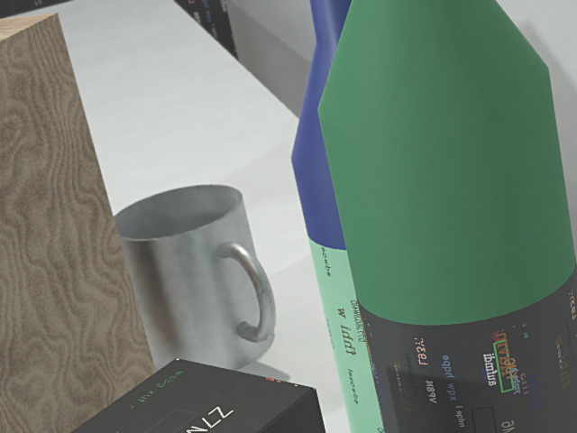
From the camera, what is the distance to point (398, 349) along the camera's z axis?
51.8 centimetres

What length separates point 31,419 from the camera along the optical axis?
2.341 ft

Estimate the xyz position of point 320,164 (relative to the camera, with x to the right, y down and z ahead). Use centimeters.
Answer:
(1.4, -2.3, 58.9)

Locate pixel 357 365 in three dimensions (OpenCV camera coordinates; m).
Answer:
(0.032, 0.069, 0.625)

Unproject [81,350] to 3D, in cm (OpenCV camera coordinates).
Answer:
(-11.4, 7.4, 75.1)

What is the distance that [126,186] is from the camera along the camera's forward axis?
4.010 feet

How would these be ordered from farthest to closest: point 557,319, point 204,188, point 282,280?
point 282,280 > point 204,188 > point 557,319

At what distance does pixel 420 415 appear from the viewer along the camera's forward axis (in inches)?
20.69

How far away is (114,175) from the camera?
125.9cm

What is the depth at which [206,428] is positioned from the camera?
0.442 meters

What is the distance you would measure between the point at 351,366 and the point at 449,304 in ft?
0.456

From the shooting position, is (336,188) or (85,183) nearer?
(336,188)

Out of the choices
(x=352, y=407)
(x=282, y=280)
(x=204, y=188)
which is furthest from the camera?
(x=282, y=280)

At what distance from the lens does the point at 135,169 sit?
1.263 metres

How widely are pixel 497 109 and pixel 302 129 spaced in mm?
143

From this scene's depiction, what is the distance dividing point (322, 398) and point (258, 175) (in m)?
0.413

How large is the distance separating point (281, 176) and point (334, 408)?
16.20 inches

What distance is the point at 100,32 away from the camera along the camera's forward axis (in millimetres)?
1859

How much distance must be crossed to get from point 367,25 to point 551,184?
0.295 feet

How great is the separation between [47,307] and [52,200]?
0.057m

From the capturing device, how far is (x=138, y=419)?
1.501ft

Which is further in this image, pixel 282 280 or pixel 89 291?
pixel 282 280

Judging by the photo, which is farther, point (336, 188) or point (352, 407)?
point (352, 407)
